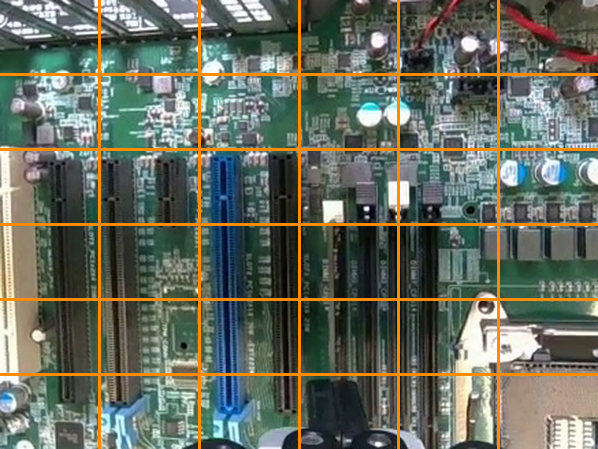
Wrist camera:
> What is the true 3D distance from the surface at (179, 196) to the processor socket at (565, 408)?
Close to 150 millimetres.
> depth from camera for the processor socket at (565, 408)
The depth is 184 millimetres.
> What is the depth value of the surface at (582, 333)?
About 174 millimetres.
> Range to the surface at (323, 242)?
Close to 191 millimetres.
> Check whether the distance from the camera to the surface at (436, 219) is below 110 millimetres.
no
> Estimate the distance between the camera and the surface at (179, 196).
It's about 191 millimetres away.
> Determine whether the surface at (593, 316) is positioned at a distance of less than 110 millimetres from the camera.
no
